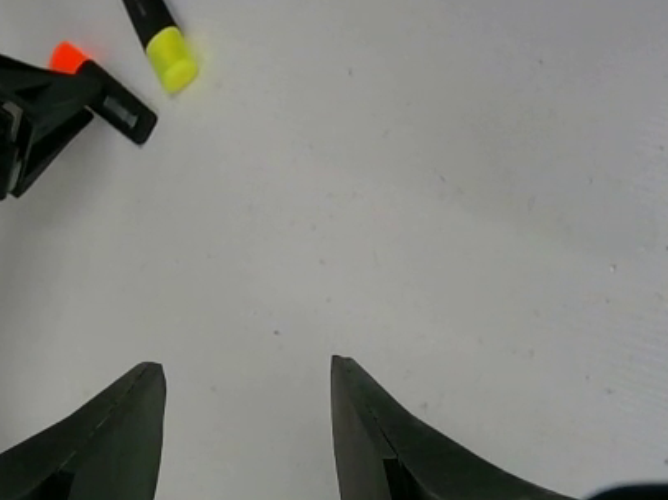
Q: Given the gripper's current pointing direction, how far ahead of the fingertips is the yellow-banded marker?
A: 11.3 in.
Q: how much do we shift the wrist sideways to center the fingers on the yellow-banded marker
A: Left by 2.2 in.
